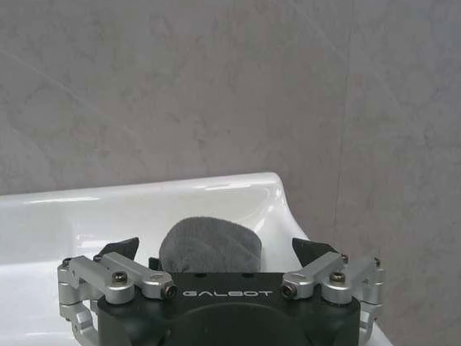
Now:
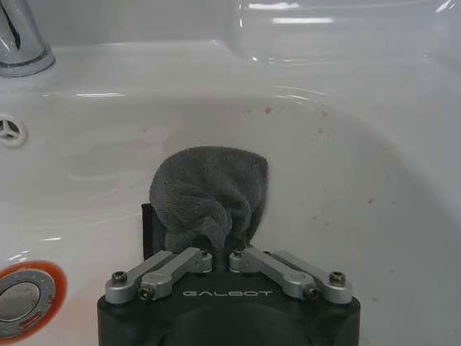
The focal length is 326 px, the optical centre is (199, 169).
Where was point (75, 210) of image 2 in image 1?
out of view
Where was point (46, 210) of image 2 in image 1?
out of view
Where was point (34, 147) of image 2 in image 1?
out of view
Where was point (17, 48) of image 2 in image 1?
out of view
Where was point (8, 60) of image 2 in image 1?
out of view
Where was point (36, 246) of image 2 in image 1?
out of view
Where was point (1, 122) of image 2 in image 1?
out of view
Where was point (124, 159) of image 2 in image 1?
out of view
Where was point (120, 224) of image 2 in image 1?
out of view
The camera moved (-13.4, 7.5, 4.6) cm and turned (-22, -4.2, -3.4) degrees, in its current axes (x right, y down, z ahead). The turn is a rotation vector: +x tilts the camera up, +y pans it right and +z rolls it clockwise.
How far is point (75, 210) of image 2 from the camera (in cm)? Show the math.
Match in image 1: out of view, so can't triangulate
Depth ≈ 30.0 cm
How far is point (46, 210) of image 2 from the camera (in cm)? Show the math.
Match in image 1: out of view, so can't triangulate
Depth ≈ 29.9 cm
